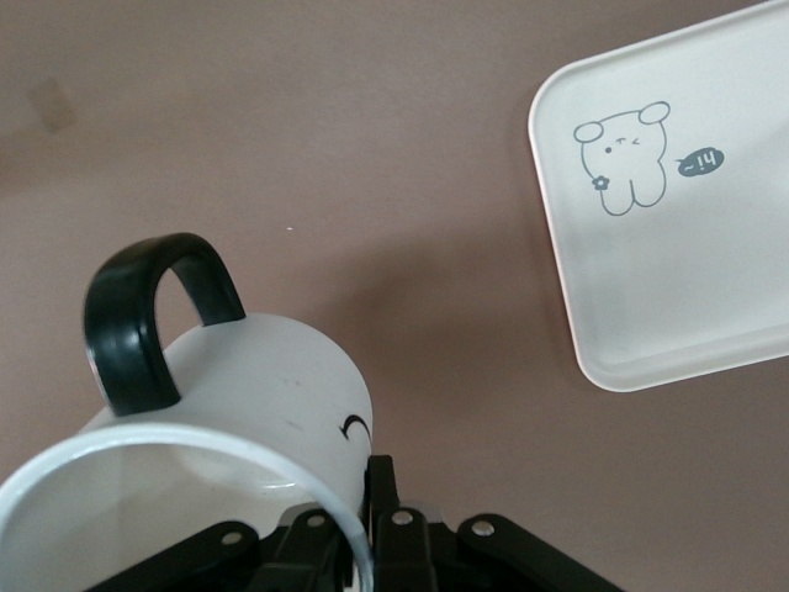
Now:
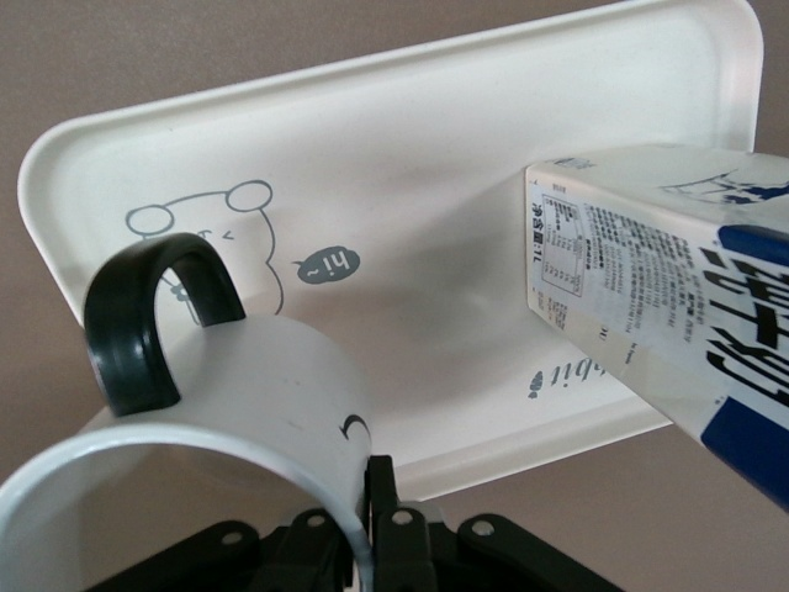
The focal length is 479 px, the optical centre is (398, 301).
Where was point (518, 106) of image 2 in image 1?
out of view
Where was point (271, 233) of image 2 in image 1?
[665, 139]
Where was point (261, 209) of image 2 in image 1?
[661, 121]
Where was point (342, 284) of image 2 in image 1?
[708, 176]
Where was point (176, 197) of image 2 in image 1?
[607, 116]
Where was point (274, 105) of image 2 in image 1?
[679, 49]
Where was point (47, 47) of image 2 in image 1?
[550, 28]
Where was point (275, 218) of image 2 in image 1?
[669, 128]
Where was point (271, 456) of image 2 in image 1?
moved
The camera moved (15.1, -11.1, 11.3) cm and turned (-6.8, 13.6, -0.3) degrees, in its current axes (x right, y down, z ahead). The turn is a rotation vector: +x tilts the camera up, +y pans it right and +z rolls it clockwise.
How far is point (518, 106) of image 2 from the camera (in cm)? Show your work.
Match in image 1: out of view, so can't triangulate
Depth by eye: about 20.6 cm
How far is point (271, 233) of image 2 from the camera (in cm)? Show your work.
Match in image 1: (665, 139)
Lens distortion: small
Without the rotation = (665, 139) rotated by (6.8, -13.6, 0.3) degrees = (540, 93)
Shift in x = 540 - 271 = 269 px
Pixels from centre = 540 - 398 = 142 px
Depth = (focal length * move right - pixels from centre * move ahead) / shift = (479 * 15.1 - 142 * 11.3) / 269 = (7232.9 - 1604.6) / 269 = 5628.3 / 269 = 20.9 cm
